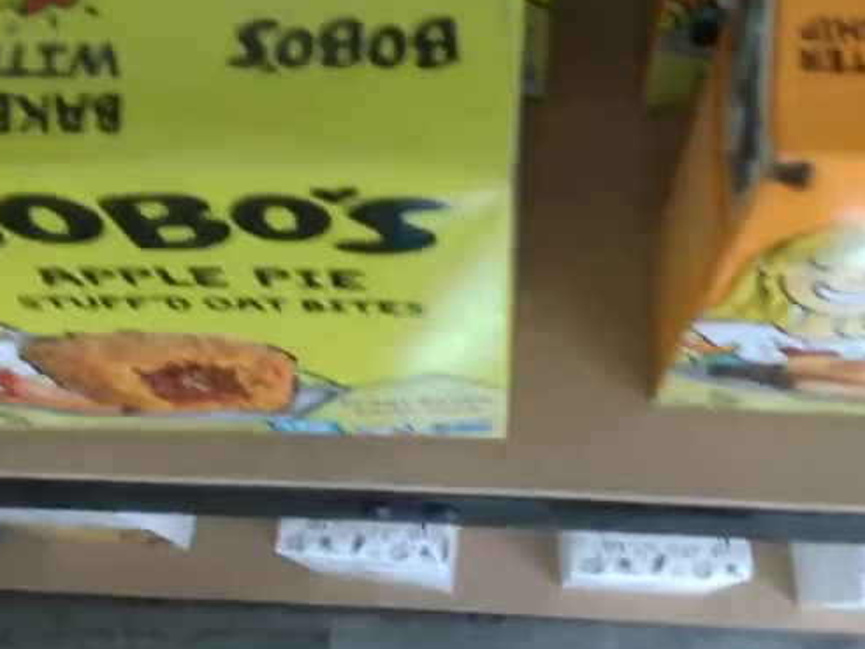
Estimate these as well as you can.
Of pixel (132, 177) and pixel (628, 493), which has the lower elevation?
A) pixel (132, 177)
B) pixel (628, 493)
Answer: B
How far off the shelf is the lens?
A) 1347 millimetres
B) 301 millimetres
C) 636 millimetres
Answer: B
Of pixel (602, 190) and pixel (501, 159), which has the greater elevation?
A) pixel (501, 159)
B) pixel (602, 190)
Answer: A
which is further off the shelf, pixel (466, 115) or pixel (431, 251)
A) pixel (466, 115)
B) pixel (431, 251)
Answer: A
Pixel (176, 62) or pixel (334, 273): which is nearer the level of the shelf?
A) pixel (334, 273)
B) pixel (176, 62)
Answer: A
